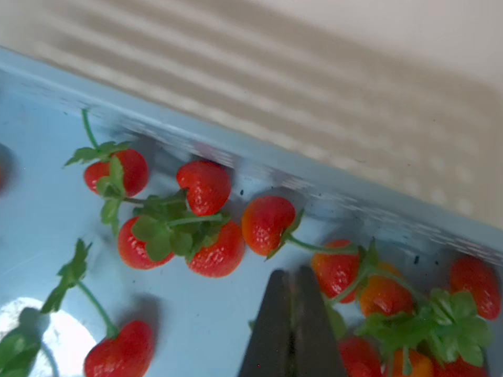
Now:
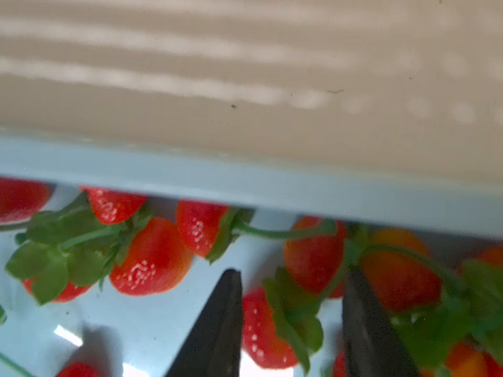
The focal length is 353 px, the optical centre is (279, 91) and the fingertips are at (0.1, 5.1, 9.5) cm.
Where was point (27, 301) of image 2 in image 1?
[105, 264]
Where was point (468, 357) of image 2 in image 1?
[423, 359]
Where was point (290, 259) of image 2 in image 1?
[318, 267]
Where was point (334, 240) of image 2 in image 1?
[353, 260]
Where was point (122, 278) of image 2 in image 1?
[202, 257]
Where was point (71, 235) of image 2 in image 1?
[174, 217]
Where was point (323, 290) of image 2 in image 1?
[339, 294]
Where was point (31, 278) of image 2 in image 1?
[142, 241]
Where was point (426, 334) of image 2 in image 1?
[399, 334]
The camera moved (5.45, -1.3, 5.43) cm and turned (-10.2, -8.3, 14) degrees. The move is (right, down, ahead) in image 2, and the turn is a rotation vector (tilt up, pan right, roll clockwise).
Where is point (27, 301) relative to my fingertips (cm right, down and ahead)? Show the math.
Same point in image 1: (105, 264)
Lens distortion: small
With the camera's turn undone = (105, 264) rotated by (10.2, 8.3, -14) degrees = (208, 212)
Shift in x = 208 - 27 = 181 px
Pixels from centre = 208 - 279 = -71 px
Depth = (focal length · move right - pixels from centre · move ahead) / shift = (353 · 5.45 - (-71) · 5.43) / 181 = (1923.85 - (-385.53)) / 181 = 2309.38 / 181 = 12.8 cm
Right of the camera ≈ -9.2 cm
Down from the camera ≈ 7.1 cm
Offset = (right, down, depth) - fingertips = (-9.2, 7.1, 12.8) - (0.1, 5.1, 9.5) = (-9.3, 2.0, 3.3) cm
Would the fingertips close on that exact spot? no
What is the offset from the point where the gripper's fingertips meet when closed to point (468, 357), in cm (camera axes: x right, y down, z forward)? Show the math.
Same point in image 1: (423, 359)
Lens distortion: small
With the camera's turn undone = (423, 359) rotated by (10.2, 8.3, -14) degrees = (521, 242)
Shift in y = 242 - 357 = -115 px
Pixels from centre = 242 - 91 = 151 px
Depth = (focal length · move down - pixels from centre · move ahead) / shift = (353 · (-1.3) - 151 · 5.43) / (-115) = (-458.9 - 819.93) / (-115) = -1278.83 / (-115) = 11.1 cm
Right of the camera ≈ 5.9 cm
Down from the camera ≈ 7.8 cm
Offset = (right, down, depth) - fingertips = (5.9, 7.8, 11.1) - (0.1, 5.1, 9.5) = (5.8, 2.7, 1.6) cm
Would the fingertips close on that exact spot? no
